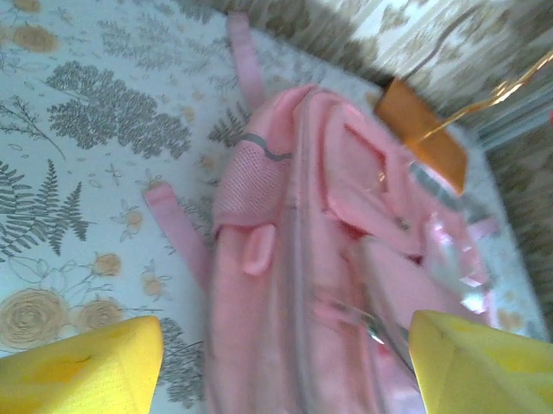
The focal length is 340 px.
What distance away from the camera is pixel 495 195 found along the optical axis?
68.7 cm

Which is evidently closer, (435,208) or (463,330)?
(463,330)

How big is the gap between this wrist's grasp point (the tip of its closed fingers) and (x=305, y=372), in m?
0.133

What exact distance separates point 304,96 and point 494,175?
58.6 cm

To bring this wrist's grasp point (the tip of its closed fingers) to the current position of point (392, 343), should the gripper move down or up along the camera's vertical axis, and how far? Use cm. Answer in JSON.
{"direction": "down", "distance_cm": 5.4}

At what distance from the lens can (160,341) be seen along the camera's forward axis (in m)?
0.095

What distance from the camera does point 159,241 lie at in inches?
11.29

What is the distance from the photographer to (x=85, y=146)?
283 millimetres

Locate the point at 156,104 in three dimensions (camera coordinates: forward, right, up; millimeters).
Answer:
(336, -123, 103)

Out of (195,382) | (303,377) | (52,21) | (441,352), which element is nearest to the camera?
(441,352)

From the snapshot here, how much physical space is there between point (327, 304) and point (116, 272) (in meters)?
0.163

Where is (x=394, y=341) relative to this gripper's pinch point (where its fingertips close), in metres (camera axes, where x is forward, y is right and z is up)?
(0.123, 0.073, -0.052)

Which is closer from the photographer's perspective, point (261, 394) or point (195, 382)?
point (261, 394)

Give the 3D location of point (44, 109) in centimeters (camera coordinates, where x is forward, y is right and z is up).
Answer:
(27.6, -19.5, 8.2)

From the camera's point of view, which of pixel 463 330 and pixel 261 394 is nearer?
pixel 463 330

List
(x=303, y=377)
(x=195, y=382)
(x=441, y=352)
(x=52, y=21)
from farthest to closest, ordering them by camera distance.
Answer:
(x=52, y=21)
(x=195, y=382)
(x=303, y=377)
(x=441, y=352)

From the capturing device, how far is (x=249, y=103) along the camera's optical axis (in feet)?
1.332

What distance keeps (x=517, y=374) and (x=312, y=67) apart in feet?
1.654

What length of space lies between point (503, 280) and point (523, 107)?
0.388 m

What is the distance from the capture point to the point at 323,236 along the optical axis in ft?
0.850

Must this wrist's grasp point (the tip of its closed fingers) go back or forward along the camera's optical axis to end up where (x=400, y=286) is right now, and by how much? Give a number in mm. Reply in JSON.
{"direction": "forward", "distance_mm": 156}

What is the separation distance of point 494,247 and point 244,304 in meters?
0.537

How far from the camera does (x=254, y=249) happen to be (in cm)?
26.2

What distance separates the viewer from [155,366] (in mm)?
91

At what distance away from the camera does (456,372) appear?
70 millimetres

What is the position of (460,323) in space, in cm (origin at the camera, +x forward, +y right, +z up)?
(8.2, 4.4, -2.9)

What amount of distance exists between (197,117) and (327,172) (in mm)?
161
